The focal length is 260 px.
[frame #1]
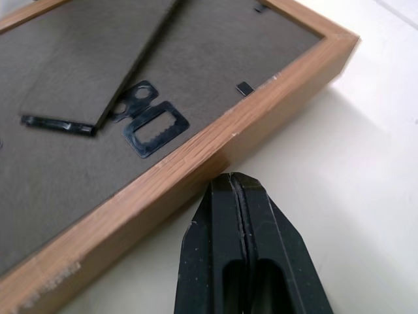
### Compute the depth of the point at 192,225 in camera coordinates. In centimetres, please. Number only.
6.7

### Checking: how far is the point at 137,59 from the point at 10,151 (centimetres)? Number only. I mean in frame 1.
5.9

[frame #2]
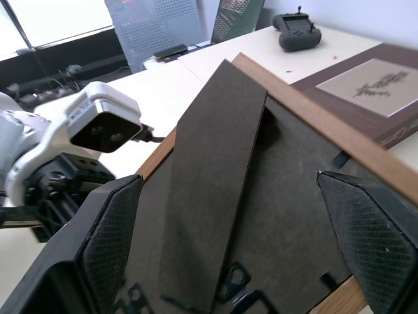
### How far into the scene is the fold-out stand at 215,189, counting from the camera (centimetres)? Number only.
12.6

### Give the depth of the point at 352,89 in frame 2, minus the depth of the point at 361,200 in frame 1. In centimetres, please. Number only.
28.1

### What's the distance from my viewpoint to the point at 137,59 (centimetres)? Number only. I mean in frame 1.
10.7

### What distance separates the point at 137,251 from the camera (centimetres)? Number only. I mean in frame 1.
9.7

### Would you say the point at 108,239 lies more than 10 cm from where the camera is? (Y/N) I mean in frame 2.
N

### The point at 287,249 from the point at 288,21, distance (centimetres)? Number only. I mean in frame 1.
9.7

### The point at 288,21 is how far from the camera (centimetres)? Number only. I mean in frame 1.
11.1

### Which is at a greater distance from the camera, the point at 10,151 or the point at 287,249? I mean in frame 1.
point at 10,151

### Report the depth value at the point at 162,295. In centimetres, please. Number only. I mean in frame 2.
12.9

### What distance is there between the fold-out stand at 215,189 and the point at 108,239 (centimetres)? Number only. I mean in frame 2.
6.6

